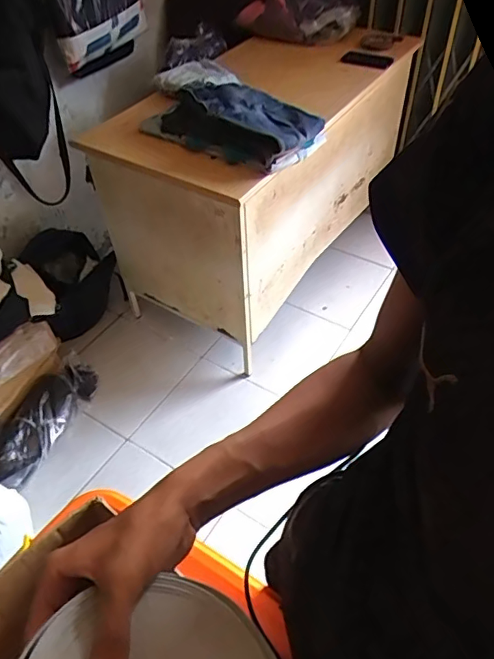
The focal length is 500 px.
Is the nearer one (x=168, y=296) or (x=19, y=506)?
(x=19, y=506)

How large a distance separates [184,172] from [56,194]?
67.5 centimetres

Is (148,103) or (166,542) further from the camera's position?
(148,103)

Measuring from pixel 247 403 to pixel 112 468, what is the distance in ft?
1.582

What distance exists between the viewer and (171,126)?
4.503 ft

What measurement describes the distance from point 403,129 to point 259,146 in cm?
101.6

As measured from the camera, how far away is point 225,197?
1.234 m

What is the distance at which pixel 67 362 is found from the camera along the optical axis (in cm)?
173.6

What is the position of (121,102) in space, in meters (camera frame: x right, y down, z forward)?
(-0.467, -0.844, 1.875)

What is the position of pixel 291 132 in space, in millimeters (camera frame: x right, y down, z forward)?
(109, -484, 1237)

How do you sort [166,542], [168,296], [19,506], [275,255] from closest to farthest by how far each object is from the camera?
1. [166,542]
2. [19,506]
3. [275,255]
4. [168,296]

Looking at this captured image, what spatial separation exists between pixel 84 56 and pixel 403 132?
4.017ft

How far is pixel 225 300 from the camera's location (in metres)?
1.517

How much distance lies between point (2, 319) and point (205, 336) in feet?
2.279

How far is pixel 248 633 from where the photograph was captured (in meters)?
0.323

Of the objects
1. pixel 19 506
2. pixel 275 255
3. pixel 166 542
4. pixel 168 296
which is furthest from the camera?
pixel 168 296

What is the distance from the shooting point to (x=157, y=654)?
29.1 centimetres

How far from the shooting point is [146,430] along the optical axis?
63.94 inches

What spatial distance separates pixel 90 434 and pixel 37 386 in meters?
0.232

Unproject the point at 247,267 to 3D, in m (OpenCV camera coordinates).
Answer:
(0.003, -0.171, 1.393)

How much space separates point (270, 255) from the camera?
4.966 feet

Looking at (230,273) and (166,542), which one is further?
(230,273)

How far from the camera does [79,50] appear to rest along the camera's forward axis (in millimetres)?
1537
